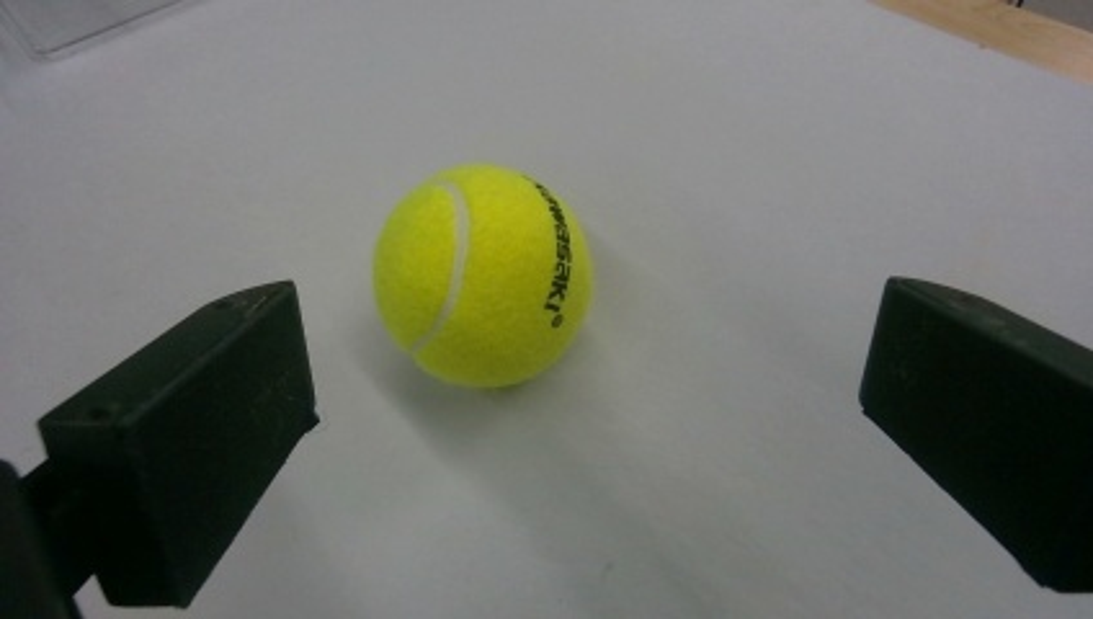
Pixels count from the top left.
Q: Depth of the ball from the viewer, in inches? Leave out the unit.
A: 6
